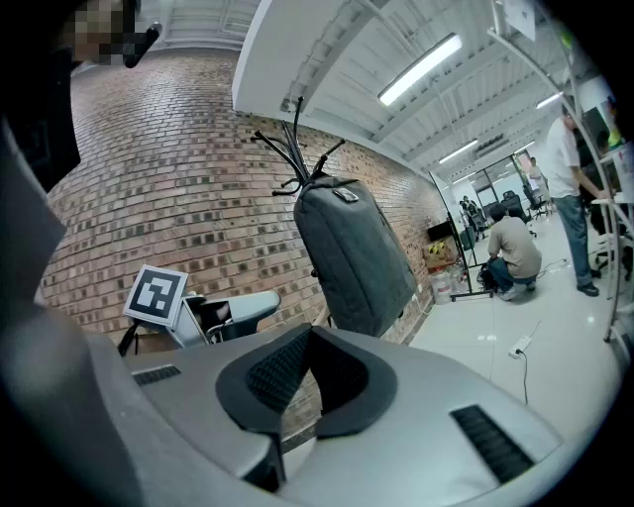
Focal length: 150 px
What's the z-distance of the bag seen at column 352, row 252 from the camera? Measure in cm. About 30.3cm.
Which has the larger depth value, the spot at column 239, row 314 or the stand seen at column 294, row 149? That would be the stand seen at column 294, row 149.
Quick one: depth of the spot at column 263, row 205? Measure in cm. It's roughly 84.9cm from the lens.
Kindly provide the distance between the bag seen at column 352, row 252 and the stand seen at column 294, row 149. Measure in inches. Roughly 19.6in.
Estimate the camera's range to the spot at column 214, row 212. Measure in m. Depth: 0.698m.
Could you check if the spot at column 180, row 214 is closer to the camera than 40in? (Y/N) Y.
